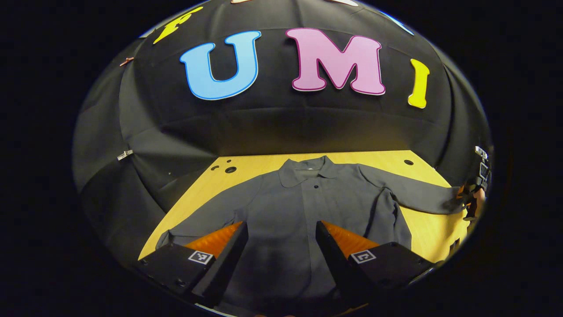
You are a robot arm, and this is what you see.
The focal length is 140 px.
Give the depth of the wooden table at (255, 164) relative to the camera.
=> 621 mm
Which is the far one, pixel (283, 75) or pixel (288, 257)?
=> pixel (283, 75)
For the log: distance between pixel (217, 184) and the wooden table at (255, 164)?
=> 198 mm
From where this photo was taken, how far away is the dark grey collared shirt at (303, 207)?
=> 349 mm
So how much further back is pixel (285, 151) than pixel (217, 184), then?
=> 127 mm
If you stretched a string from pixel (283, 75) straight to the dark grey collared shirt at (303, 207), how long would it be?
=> 454 mm
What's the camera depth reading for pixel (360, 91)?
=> 378 mm
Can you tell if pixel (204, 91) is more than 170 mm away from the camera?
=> yes
